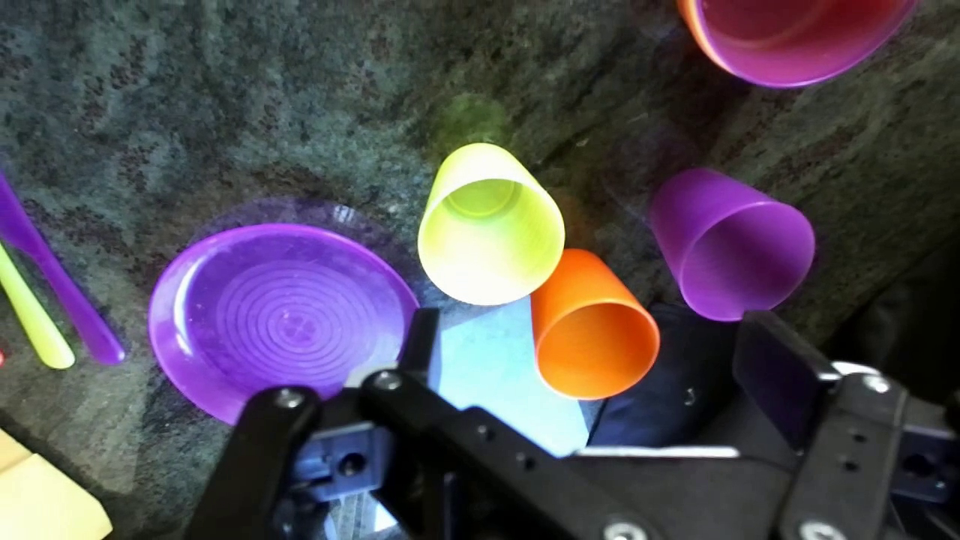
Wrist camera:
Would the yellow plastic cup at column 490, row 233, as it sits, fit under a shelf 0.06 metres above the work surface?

no

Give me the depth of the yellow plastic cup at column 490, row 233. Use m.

~0.361 metres

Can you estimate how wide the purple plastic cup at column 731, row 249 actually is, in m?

~0.097 metres

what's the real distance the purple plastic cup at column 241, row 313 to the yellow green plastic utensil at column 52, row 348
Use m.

~0.136 metres

